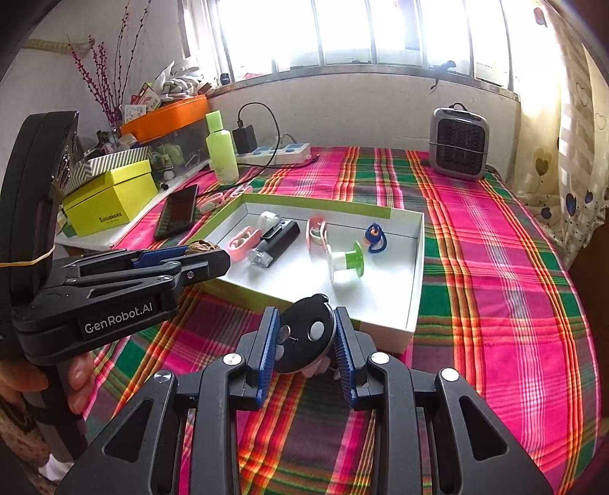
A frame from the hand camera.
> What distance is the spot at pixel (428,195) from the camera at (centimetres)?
32.2cm
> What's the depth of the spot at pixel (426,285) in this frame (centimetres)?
20.2cm
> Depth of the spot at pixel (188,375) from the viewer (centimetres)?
7.2cm
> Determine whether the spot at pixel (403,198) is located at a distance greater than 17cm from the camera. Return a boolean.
true
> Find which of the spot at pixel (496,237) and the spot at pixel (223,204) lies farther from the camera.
the spot at pixel (223,204)
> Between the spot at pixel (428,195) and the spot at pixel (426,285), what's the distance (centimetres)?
18.8cm
